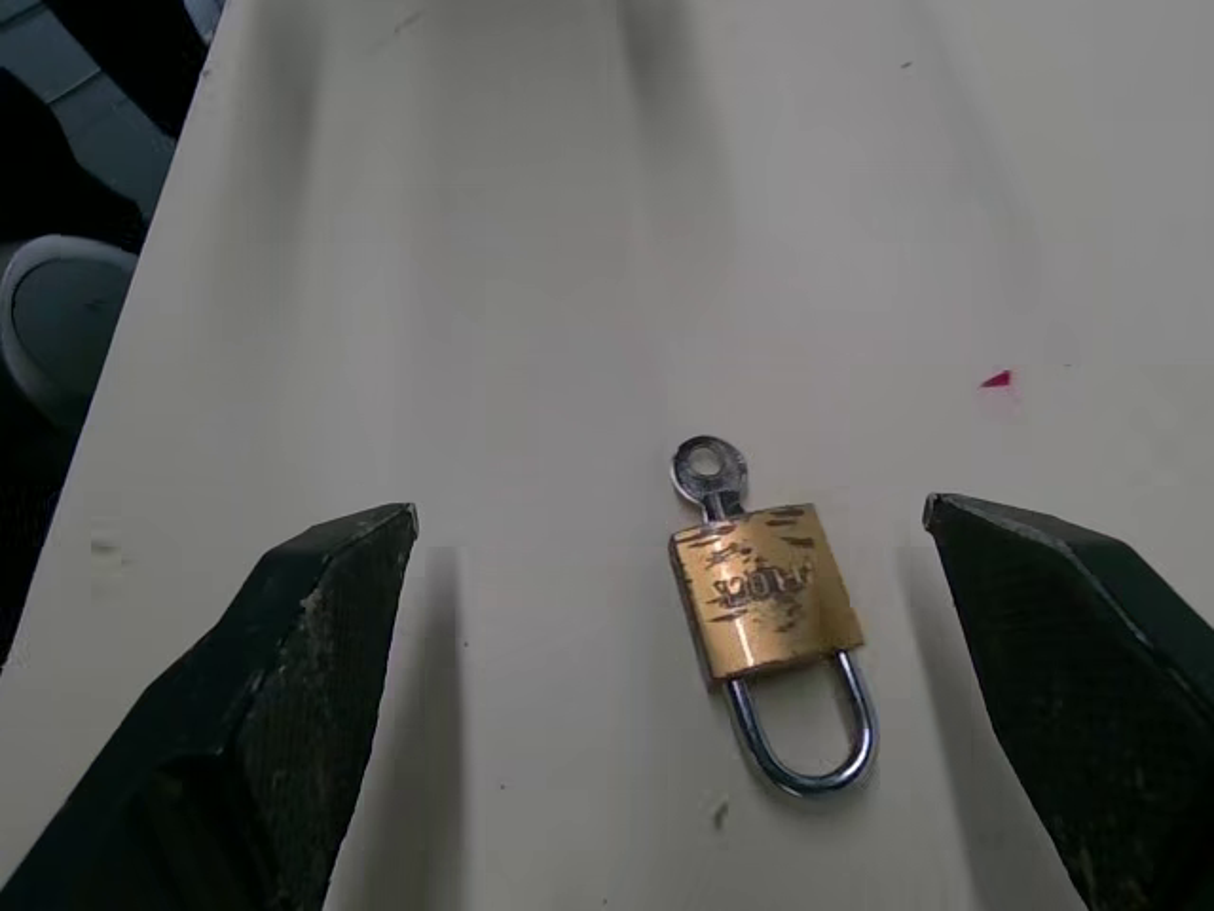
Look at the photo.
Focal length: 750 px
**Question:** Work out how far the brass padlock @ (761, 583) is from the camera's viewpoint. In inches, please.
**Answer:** 4.4 in

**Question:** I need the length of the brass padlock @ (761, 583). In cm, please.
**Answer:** 5.7 cm

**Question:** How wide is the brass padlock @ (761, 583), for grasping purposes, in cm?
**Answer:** 2.3 cm

